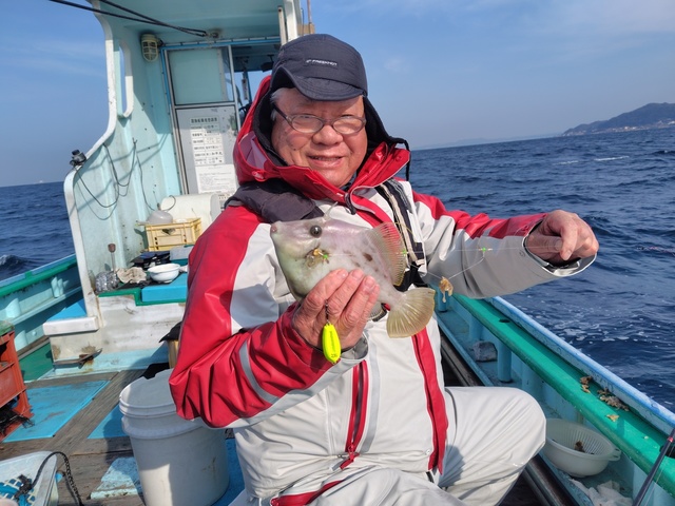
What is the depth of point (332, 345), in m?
0.56
